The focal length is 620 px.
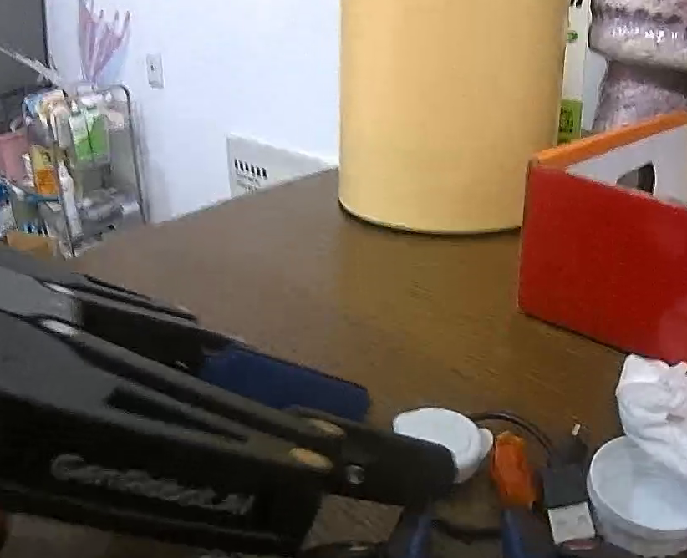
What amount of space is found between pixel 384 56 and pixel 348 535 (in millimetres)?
256

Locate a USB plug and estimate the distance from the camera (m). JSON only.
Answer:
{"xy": [568, 517], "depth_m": 0.153}

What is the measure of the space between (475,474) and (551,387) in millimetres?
59

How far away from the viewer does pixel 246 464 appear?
0.100 meters

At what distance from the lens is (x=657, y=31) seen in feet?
1.447

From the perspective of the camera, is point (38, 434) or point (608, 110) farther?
point (608, 110)

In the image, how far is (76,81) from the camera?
202.7 centimetres

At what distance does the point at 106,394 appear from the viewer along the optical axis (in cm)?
9.7

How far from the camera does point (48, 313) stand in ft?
0.454

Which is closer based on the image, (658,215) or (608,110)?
(658,215)

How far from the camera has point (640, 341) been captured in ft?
0.762

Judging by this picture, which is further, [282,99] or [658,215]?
[282,99]

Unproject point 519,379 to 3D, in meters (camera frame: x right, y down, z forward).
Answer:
(0.068, 0.039, 0.233)

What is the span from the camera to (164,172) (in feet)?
5.305

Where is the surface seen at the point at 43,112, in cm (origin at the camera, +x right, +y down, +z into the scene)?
(-87.1, -49.1, 159.7)

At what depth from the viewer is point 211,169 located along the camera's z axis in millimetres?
1397

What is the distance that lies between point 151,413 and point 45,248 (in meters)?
1.902

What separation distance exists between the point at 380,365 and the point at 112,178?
1687mm

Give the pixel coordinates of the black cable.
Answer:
[464, 530]
